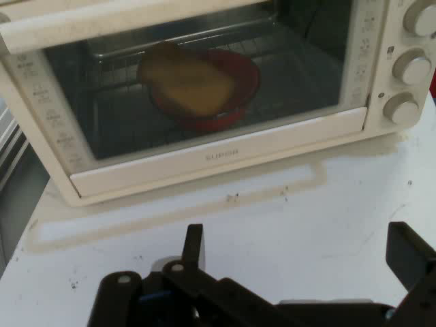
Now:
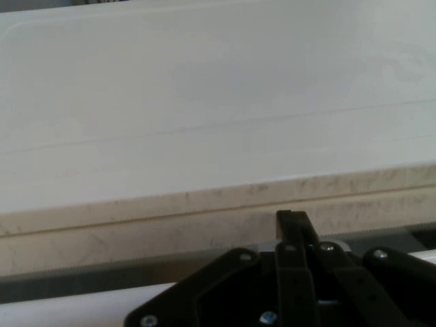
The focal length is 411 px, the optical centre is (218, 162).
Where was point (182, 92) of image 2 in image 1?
out of view
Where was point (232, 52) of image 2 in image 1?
out of view
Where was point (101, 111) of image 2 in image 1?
out of view
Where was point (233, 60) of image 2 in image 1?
out of view
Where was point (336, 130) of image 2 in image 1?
out of view
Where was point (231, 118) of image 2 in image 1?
out of view
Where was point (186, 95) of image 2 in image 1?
out of view
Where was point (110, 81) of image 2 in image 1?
out of view
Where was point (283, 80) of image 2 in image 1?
out of view
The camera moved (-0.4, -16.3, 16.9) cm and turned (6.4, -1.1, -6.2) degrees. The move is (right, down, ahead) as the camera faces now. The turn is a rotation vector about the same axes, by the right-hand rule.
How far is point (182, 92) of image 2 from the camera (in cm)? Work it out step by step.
In image 1: out of view, so can't triangulate
Estimated depth ~ 29.8 cm
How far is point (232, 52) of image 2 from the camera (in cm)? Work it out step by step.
In image 1: out of view, so can't triangulate
Estimated depth ~ 34.4 cm
